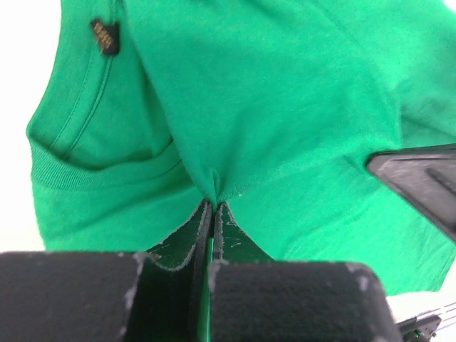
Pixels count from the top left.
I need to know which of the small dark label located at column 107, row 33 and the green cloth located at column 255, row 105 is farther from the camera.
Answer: the green cloth
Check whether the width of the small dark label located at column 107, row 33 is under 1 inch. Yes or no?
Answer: yes
